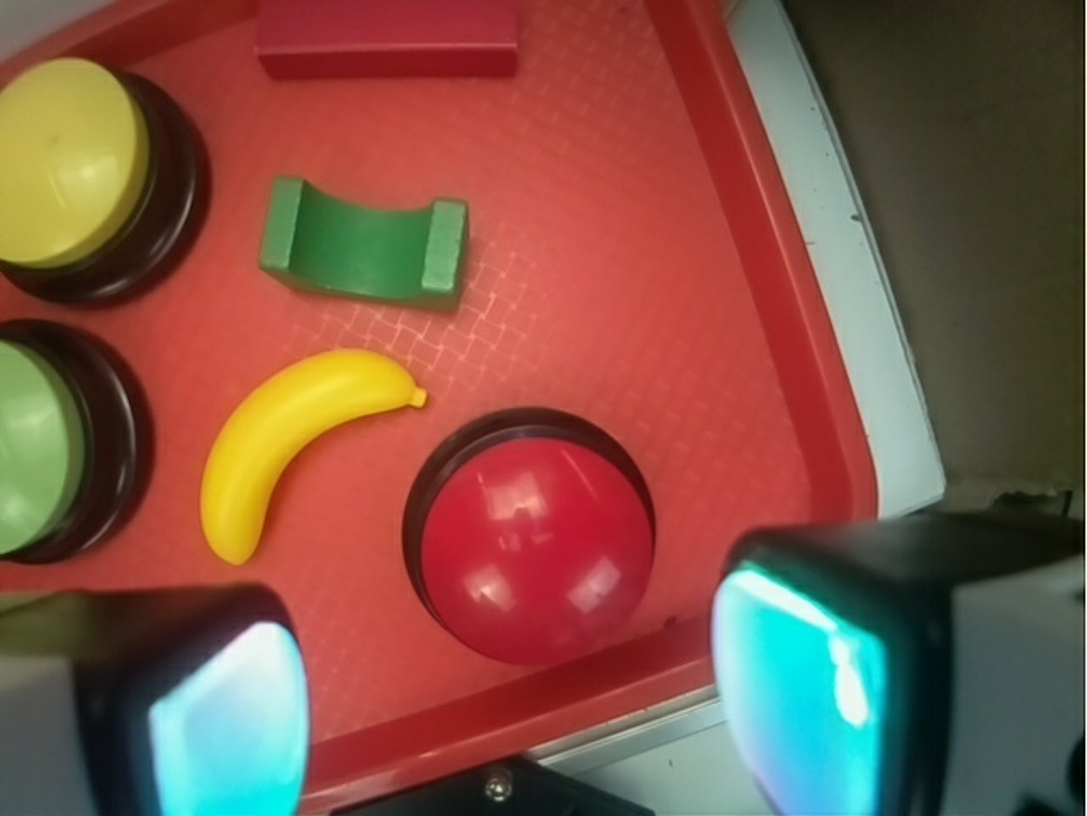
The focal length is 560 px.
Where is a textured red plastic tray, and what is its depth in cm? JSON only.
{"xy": [642, 301], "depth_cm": 20.6}
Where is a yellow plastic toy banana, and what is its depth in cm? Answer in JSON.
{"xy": [330, 390], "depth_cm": 17.9}
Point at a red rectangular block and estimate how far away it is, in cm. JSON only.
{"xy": [308, 38], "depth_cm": 18.5}
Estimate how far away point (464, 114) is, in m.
0.20
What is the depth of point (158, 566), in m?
0.20
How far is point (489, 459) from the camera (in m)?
0.17
